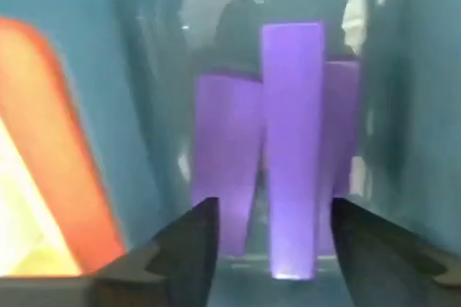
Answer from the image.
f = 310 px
1. Before approaching the upright purple bar at column 292, row 140, how far must I move horizontally and vertically to be lined up?
Approximately 1 mm right and 31 mm up.
